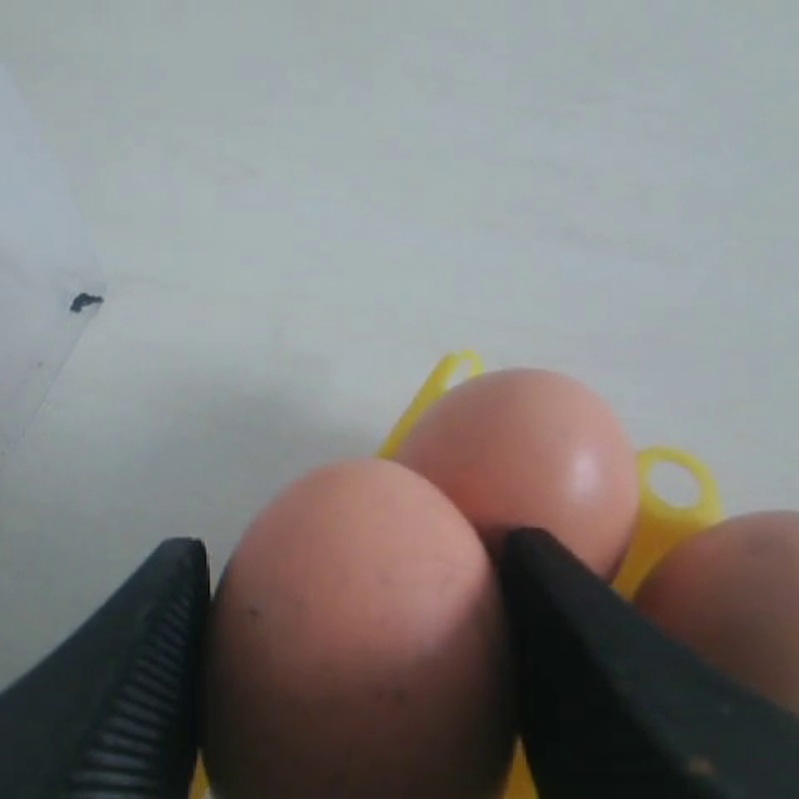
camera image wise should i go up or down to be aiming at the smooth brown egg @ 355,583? Up.
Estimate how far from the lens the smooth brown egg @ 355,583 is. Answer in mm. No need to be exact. 94 mm.
